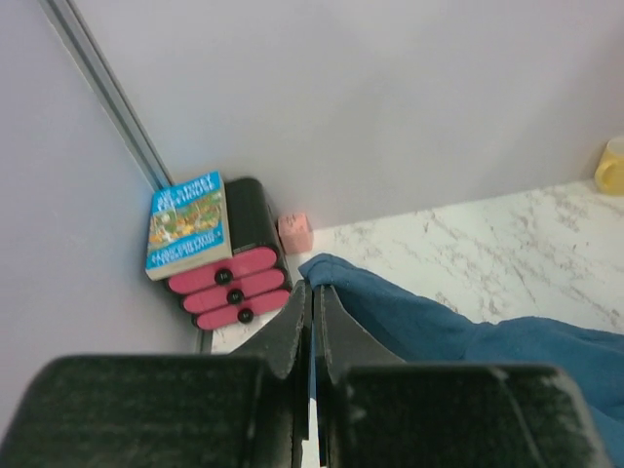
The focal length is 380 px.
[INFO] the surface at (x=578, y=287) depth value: 66.6 centimeters
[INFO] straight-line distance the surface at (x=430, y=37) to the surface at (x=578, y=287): 49.6 centimeters
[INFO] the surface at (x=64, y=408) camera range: 3.1 centimeters
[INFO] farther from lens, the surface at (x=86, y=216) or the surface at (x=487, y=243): The surface at (x=487, y=243)
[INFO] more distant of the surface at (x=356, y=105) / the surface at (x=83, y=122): The surface at (x=356, y=105)
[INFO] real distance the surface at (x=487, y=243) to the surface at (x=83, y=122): 72.8 centimeters
